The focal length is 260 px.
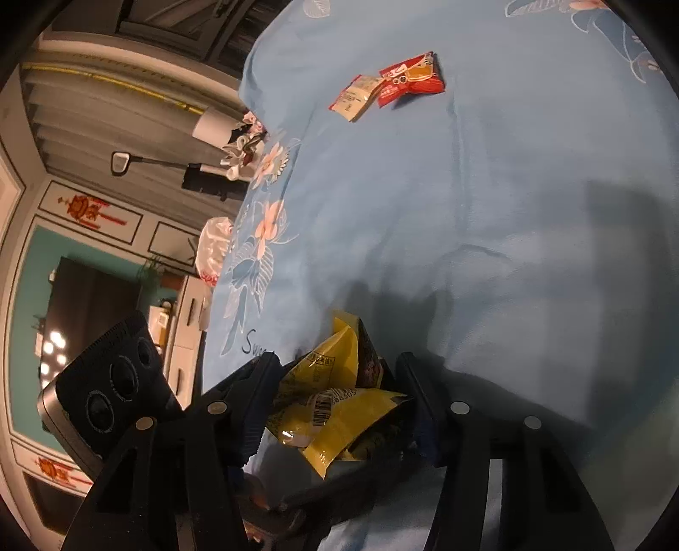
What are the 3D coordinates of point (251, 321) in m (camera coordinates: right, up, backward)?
(-0.098, -0.036, -0.286)

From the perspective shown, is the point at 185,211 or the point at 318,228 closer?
the point at 318,228

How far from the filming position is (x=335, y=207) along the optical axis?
0.220 metres

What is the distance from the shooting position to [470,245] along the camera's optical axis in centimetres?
11.0

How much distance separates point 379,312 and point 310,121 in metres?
0.366

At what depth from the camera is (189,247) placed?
2.121 metres

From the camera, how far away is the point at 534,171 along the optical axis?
0.088m

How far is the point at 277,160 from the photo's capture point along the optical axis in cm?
40.7

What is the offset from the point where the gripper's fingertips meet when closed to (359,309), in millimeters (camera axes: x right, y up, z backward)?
(12, 24, -29)

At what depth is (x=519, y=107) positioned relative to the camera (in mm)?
96

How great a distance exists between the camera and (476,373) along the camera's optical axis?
9.1cm

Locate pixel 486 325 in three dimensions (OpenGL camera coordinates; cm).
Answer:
(6.1, -1.5, -9.4)

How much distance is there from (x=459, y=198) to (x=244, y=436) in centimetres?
14.2

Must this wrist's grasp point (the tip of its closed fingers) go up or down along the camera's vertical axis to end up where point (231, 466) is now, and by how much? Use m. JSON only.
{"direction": "down", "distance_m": 0.018}

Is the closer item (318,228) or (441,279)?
(441,279)

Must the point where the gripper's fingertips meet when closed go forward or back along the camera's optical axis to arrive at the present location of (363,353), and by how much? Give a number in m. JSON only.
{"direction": "back", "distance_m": 0.024}

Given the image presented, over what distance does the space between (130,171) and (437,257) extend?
2254 mm

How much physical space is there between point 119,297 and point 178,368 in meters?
0.839

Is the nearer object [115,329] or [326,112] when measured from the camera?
[115,329]

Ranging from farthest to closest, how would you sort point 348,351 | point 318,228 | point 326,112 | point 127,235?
point 127,235 → point 326,112 → point 318,228 → point 348,351

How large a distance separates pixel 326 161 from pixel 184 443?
28.3cm

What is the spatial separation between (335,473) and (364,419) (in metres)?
0.024

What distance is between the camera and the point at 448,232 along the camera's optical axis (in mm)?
122

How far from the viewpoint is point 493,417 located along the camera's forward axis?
7.9 centimetres

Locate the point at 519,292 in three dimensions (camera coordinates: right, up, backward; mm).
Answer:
(72, -1, -86)

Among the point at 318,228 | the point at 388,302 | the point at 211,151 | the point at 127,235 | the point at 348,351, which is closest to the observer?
the point at 348,351

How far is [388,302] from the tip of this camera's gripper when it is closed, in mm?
42
